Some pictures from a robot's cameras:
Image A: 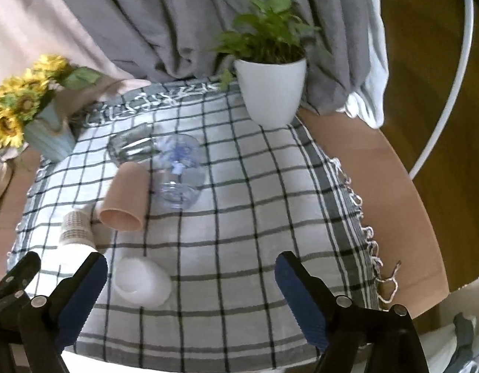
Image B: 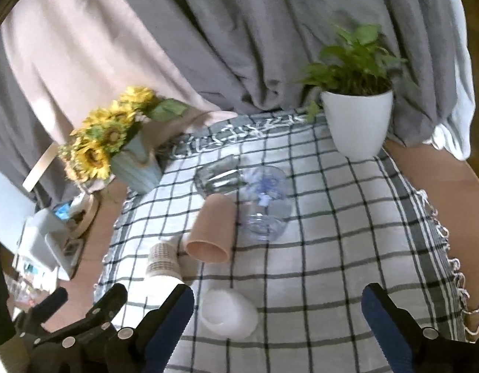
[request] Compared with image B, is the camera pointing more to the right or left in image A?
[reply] right
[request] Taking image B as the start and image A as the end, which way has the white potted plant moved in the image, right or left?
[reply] left
